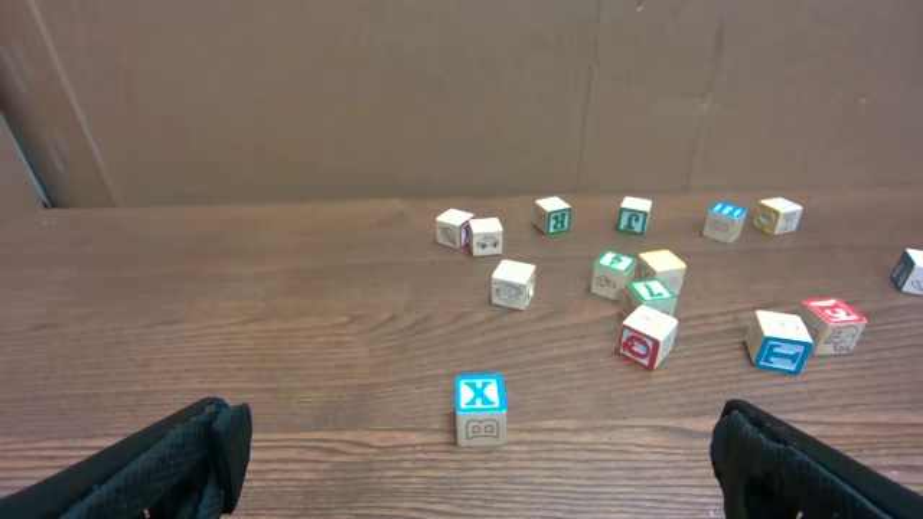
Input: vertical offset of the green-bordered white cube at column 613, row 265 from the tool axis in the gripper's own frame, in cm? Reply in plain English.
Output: Shift 10.7 centimetres down.
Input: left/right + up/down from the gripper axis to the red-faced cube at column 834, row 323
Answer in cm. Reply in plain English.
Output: It's 26.5 centimetres right and 11.4 centimetres down in the gripper's frame.
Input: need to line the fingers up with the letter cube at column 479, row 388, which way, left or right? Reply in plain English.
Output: Right.
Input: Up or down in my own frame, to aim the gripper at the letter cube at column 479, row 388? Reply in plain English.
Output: In the end effector's frame, the vertical direction toward the letter cube at column 479, row 388 is down.
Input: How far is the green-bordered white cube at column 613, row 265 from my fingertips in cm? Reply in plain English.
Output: Estimated at 33.1 centimetres.
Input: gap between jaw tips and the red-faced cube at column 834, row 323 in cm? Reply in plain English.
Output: 35.5 centimetres.
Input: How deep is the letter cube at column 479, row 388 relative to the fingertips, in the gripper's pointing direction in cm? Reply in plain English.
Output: Close to 14.7 centimetres.
